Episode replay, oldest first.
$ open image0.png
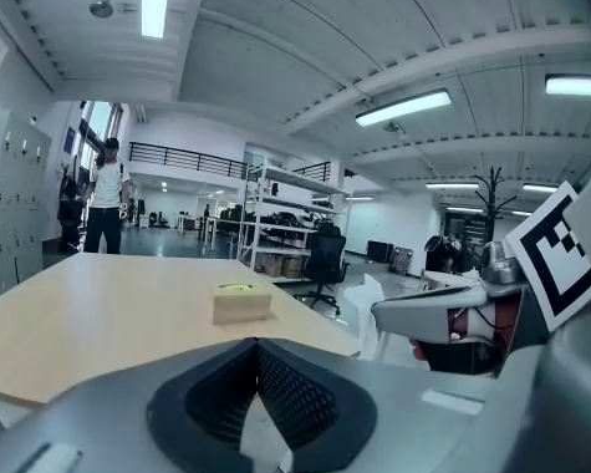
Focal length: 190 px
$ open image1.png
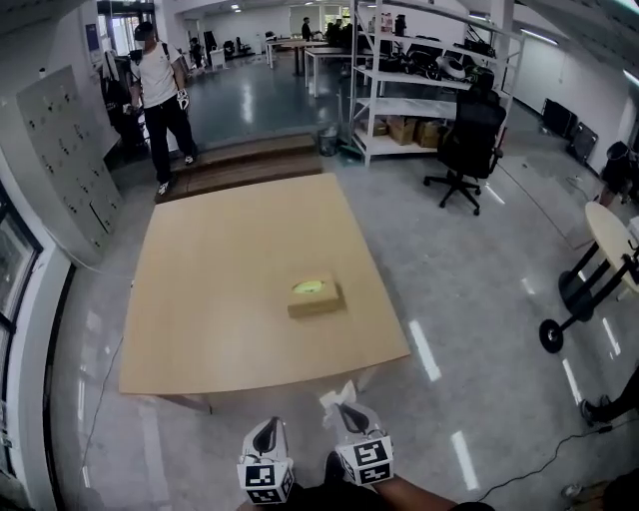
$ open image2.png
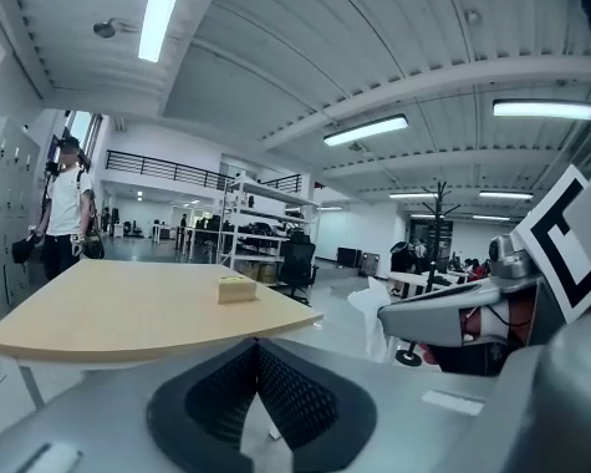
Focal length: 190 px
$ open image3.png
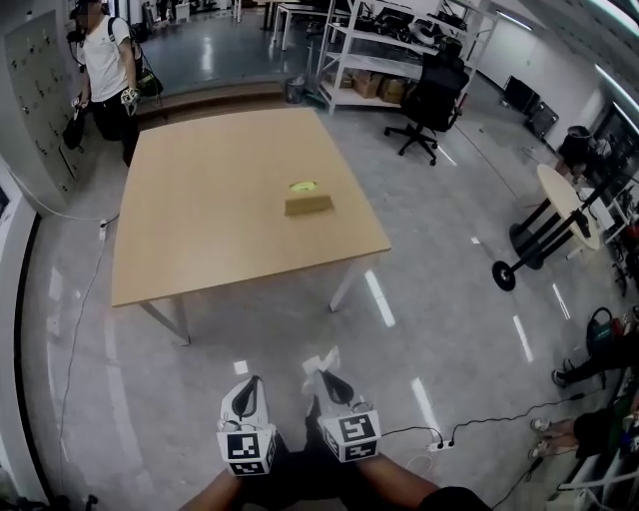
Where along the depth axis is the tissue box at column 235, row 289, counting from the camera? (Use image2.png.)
2.1 ft
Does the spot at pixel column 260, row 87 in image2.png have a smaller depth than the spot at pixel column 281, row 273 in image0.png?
yes
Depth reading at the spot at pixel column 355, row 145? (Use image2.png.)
8.8 ft
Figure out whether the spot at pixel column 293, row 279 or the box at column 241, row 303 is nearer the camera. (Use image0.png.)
the box at column 241, row 303
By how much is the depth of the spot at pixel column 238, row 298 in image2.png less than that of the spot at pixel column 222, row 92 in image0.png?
5.0 ft
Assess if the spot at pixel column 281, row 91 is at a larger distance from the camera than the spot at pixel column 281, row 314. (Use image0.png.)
yes
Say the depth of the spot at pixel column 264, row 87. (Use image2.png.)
6.5 ft
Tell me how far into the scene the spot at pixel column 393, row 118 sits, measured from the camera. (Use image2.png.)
6.3 ft
